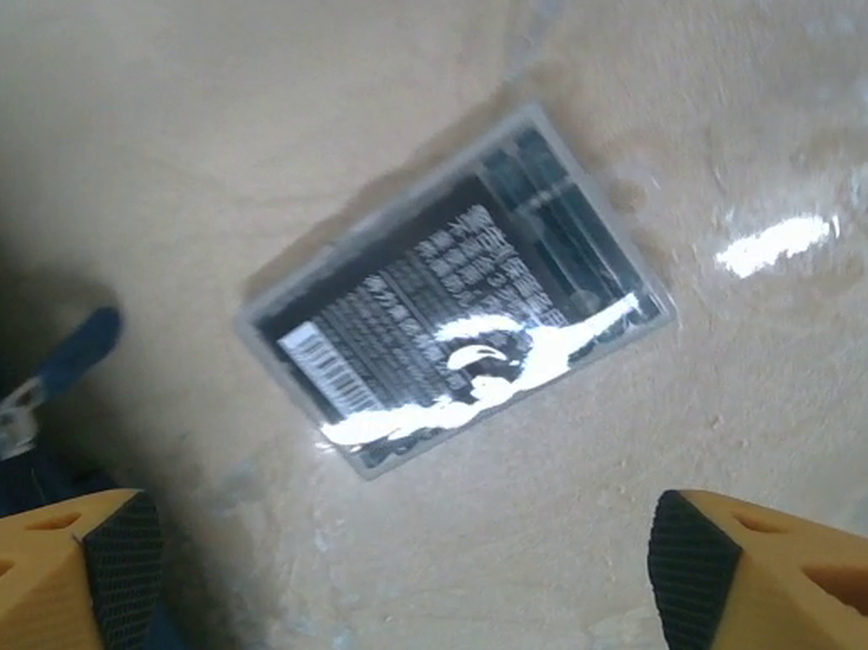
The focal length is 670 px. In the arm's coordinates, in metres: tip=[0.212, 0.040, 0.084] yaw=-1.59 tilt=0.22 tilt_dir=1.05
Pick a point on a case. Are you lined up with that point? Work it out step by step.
Case: pixel (455, 312)
Spot straight below the gripper: (463, 322)
Gap right in the picture: about -0.002 m
Gap up in the picture: about 0.002 m
Picture right, in the arm's axes = (cos(yaw), sin(yaw)) = (cos(-1.59), sin(-1.59)) = (-0.019, -1.000)
Picture up, in the arm's axes = (-sin(yaw), cos(yaw)) = (1.000, -0.019)
Move = gap right * picture right + gap up * picture up = -0.002 * (-0.019, -1.000) + 0.002 * (1.000, -0.019) = (0.002, 0.002) m
Target = tip + move = (0.212, 0.040) + (0.002, 0.002) = (0.214, 0.042) m
Distance to move = sqrt(0.002^2 + 0.002^2) = 0.003 m
Lined up (within 0.02 m)? 0.003 < 0.02, so yes
